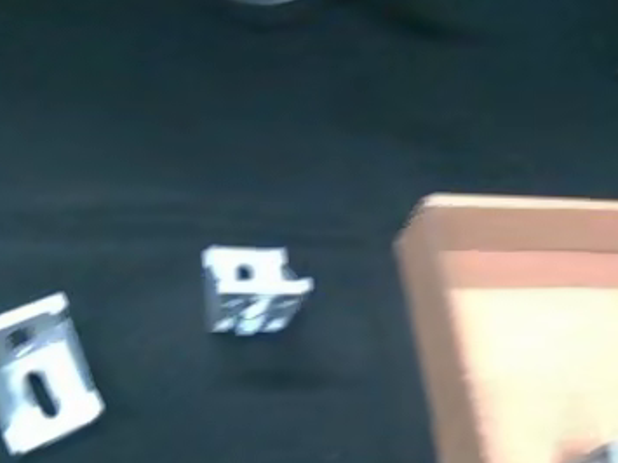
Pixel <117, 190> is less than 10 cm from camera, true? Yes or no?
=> No.
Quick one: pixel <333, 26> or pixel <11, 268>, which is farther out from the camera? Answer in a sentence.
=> Given pixel <11, 268> and pixel <333, 26>, the farther one from the lens is pixel <333, 26>.
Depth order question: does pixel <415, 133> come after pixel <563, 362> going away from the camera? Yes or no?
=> Yes.
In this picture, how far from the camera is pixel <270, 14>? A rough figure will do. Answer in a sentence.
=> The distance from the camera to pixel <270, 14> comes out to 41 cm.
